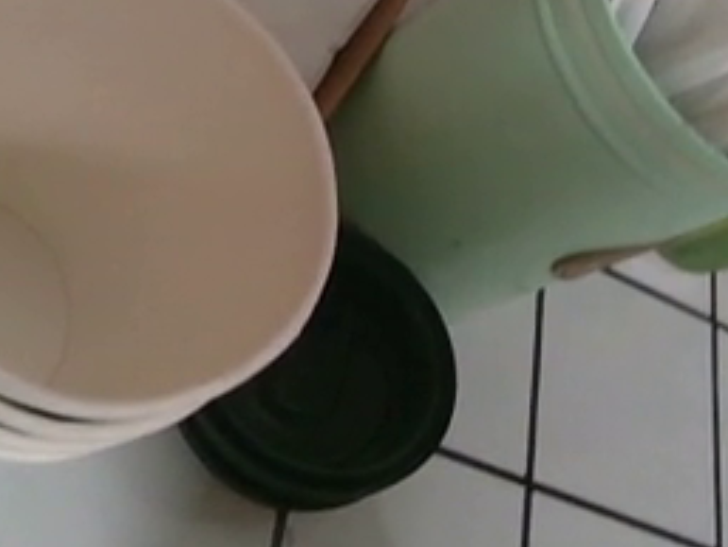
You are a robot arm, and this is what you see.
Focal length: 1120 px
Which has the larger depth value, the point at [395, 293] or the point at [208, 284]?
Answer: Comparing the point at [395, 293] with the point at [208, 284], the object at greater depth is the point at [395, 293].
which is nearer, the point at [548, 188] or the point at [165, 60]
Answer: The nearer to the camera, of the point at [548, 188] and the point at [165, 60], is the point at [165, 60].
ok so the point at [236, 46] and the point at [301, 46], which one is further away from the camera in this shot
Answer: Of the point at [236, 46] and the point at [301, 46], the more distant from the viewpoint is the point at [301, 46].
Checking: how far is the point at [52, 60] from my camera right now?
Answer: The range from the camera to the point at [52, 60] is 22.4 centimeters.
